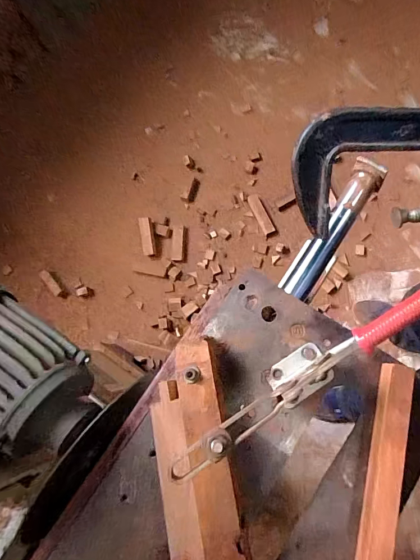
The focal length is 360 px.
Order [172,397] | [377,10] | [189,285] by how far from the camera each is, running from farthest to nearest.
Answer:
1. [377,10]
2. [189,285]
3. [172,397]

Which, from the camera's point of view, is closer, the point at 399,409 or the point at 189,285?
the point at 399,409

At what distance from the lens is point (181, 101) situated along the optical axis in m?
1.616

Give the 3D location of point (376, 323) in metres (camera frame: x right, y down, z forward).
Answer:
(0.145, 0.037, 0.287)

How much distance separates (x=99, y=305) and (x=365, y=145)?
1.230m

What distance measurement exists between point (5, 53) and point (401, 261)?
1.704 m

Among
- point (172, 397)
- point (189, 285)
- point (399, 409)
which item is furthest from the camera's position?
point (189, 285)

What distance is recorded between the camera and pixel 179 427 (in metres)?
0.384

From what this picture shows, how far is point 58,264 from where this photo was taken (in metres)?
1.440

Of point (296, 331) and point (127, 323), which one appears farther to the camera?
point (127, 323)

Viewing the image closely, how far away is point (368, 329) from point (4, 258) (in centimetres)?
148.2

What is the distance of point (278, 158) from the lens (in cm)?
139.7

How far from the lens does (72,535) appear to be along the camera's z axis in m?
0.410

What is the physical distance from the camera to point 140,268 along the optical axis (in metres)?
1.383

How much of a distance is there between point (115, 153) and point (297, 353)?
1.303 meters

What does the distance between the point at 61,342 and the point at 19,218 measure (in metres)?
1.155

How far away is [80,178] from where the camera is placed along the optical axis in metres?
1.494

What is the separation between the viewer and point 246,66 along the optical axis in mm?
1570

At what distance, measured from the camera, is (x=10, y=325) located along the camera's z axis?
536 mm

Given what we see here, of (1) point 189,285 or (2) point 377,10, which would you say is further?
(2) point 377,10

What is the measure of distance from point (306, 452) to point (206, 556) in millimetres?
138

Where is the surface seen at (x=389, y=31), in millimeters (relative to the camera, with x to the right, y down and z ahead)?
(869, -1192, 1596)

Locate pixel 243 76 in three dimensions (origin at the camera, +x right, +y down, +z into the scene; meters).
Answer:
(0.164, -0.897, 1.570)
